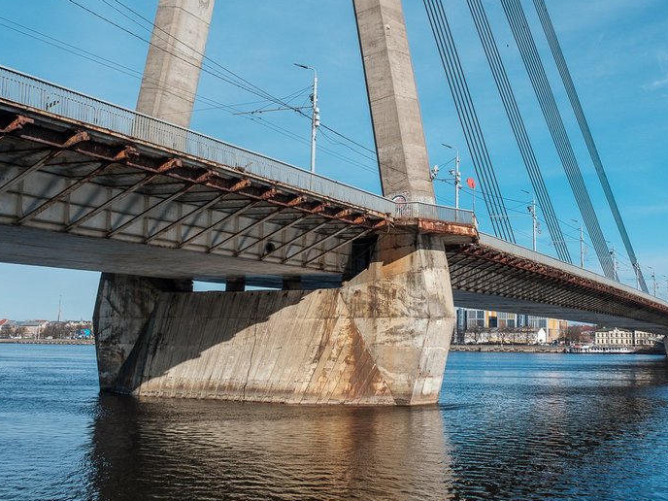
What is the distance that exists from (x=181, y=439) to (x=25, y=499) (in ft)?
30.9

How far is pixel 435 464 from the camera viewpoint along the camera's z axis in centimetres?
2369

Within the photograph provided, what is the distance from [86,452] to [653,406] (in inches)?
1350

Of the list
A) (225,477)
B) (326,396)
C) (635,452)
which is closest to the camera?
(225,477)

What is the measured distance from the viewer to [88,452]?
87.1 feet

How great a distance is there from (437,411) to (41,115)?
24573mm

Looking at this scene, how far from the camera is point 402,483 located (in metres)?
21.1

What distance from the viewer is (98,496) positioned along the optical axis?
19846 millimetres

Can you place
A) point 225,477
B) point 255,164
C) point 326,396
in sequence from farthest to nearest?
point 326,396 → point 255,164 → point 225,477

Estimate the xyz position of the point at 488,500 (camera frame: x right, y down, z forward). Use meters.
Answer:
(4.03, 6.49, 19.07)

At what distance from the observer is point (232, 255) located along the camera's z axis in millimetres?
36549

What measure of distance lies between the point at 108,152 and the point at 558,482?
18.0 m

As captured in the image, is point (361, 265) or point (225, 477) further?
point (361, 265)

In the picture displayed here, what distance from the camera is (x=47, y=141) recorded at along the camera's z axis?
24.0 meters

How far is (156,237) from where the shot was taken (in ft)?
107

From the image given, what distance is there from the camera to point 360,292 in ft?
134

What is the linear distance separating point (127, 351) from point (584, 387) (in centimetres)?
3872

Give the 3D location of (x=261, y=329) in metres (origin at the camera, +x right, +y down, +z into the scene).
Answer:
(-4.02, 4.48, 42.93)

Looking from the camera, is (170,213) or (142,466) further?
(170,213)

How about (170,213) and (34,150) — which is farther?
(170,213)

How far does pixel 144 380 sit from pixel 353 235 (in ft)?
53.5

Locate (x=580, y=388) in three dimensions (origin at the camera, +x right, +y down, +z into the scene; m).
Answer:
(21.23, 11.97, 62.42)

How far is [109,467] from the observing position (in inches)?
941
